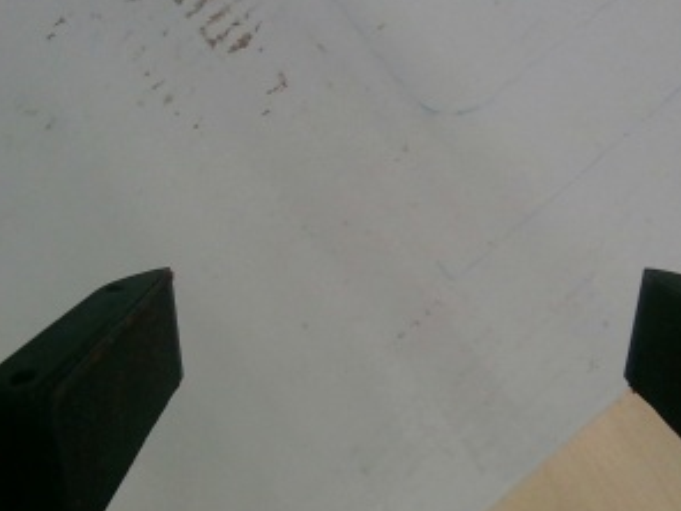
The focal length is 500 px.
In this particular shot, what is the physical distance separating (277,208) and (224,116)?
2.48 inches

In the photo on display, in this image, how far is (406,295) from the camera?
0.986 ft

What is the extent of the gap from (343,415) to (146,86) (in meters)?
0.226

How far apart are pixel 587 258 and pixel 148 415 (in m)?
0.292

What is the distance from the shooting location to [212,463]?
0.955ft

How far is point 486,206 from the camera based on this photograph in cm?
30.6

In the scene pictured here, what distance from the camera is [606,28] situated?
0.315m

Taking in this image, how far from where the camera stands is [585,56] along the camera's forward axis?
1.027 ft

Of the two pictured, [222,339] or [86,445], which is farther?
[222,339]

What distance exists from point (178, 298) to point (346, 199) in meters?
0.114

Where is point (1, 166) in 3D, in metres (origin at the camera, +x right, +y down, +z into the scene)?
(-0.194, -0.051, 0.291)

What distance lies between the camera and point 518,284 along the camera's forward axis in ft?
1.000

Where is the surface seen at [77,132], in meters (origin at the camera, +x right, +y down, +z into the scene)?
(-0.153, -0.071, 0.294)

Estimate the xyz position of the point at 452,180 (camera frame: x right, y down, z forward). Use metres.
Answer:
(0.069, -0.046, 0.305)

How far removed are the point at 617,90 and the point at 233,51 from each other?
0.793 ft

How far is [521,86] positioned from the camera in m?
0.310

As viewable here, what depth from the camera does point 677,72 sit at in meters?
0.316

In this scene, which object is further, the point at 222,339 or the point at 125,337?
the point at 222,339

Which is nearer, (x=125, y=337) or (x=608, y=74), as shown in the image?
(x=125, y=337)

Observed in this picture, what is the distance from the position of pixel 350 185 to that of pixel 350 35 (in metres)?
0.092

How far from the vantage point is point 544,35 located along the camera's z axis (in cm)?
31.2
